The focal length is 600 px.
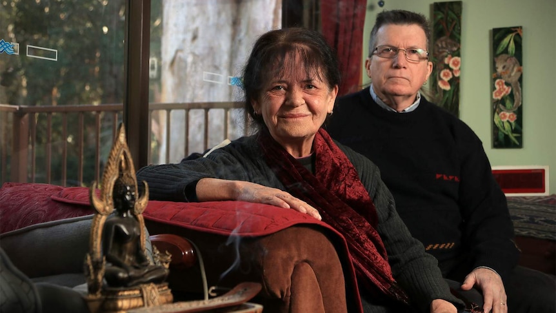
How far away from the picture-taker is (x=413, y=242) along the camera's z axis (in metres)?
1.45

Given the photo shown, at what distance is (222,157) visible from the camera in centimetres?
138

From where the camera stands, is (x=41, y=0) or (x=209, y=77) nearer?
(x=41, y=0)

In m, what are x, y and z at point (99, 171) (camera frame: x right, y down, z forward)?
(-0.42, 0.04, 1.42)

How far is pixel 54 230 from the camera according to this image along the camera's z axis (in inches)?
40.7

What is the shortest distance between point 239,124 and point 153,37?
0.50 metres

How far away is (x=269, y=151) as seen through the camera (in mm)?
1393

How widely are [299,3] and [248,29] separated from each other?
40 cm

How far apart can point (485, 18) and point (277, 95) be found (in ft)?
5.75

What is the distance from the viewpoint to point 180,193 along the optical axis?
1217mm

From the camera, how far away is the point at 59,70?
4.72 feet

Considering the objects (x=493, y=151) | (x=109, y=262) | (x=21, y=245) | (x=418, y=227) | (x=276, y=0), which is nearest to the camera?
(x=109, y=262)

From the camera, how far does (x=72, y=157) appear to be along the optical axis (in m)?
1.53

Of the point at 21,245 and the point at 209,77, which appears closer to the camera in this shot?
the point at 21,245

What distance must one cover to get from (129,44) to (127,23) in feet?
0.20

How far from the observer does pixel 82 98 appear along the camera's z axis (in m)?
1.42

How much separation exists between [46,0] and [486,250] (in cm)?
134

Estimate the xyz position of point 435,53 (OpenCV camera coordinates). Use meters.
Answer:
(0.75, -0.49, 2.85)

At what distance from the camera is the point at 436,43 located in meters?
2.87

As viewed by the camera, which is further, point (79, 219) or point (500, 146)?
point (500, 146)

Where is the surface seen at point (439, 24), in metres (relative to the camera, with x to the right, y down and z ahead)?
(0.73, -0.60, 2.72)

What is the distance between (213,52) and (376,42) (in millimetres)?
688

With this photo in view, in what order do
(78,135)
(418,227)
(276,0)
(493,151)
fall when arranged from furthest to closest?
(493,151), (276,0), (418,227), (78,135)
